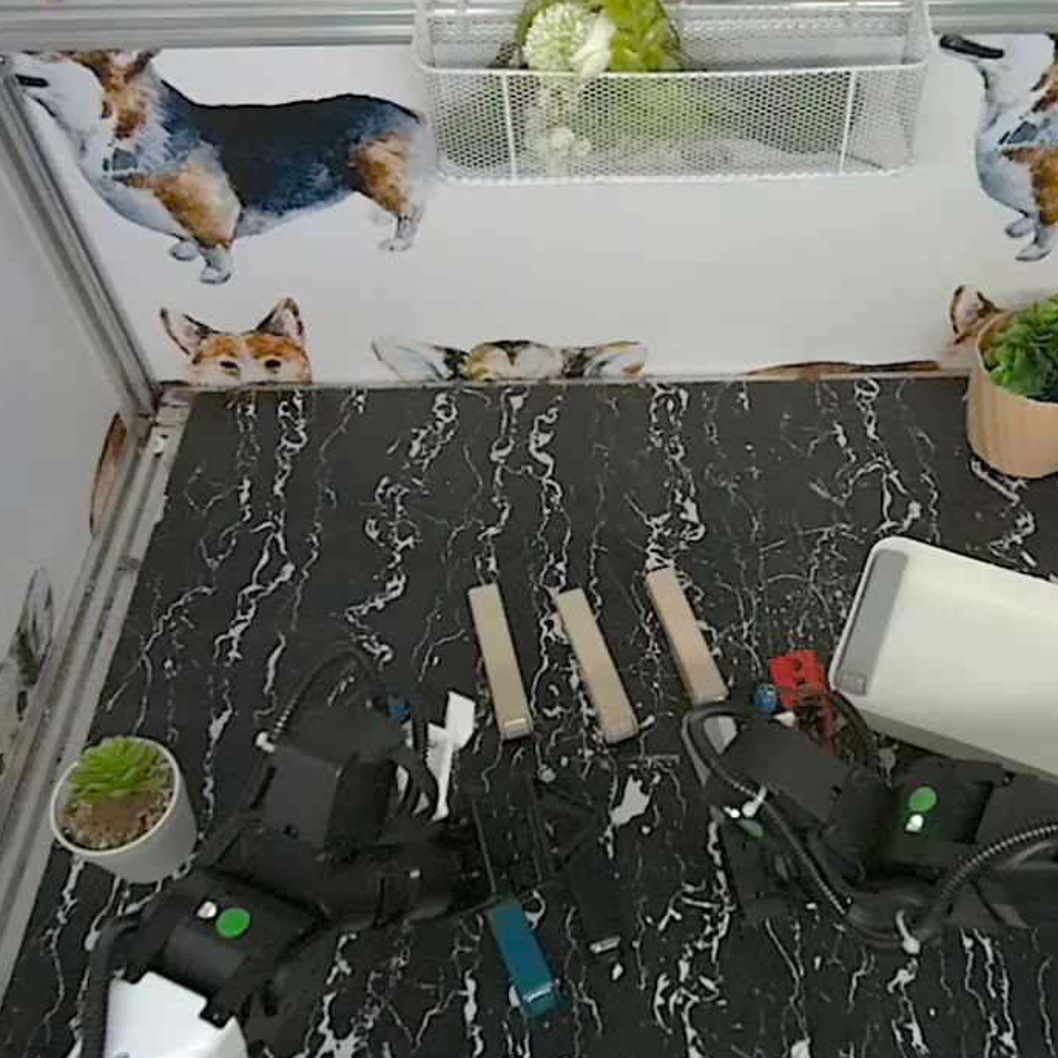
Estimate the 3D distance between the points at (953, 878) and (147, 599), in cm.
80.0
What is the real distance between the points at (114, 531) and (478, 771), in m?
0.497
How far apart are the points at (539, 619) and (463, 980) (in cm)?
31.8
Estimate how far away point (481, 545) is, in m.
1.105
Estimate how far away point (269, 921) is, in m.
0.562
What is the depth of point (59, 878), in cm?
90.3
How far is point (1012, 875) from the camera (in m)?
0.554
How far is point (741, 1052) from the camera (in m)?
0.815
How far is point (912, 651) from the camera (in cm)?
103.8
